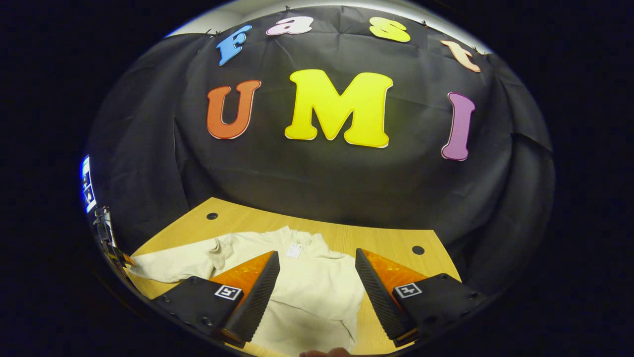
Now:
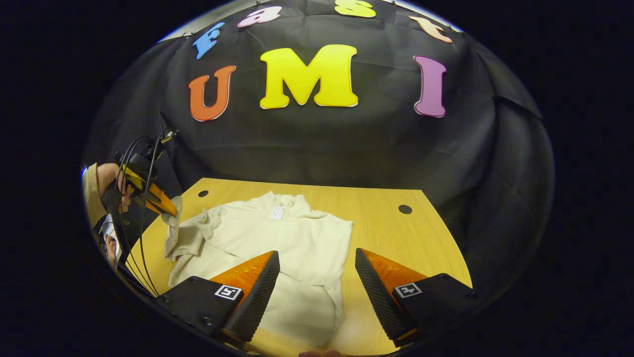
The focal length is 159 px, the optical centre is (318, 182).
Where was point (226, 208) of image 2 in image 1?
[239, 237]
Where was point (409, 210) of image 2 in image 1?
[421, 251]
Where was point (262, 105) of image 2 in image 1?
[287, 134]
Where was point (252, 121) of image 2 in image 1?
[273, 148]
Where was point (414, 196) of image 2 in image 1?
[427, 236]
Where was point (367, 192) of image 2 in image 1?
[382, 232]
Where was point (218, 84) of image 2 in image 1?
[240, 100]
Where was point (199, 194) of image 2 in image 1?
[207, 216]
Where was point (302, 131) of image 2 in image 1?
[327, 167]
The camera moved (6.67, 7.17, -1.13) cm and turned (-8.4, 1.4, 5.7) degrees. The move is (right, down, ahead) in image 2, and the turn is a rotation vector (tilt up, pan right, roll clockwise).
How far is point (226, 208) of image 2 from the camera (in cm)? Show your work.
In image 1: (239, 237)
Lens distortion: too large to triangulate
Estimated depth ~ 50.9 cm
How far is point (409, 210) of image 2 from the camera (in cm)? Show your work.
In image 1: (421, 251)
Lens distortion: too large to triangulate
Estimated depth ~ 53.3 cm
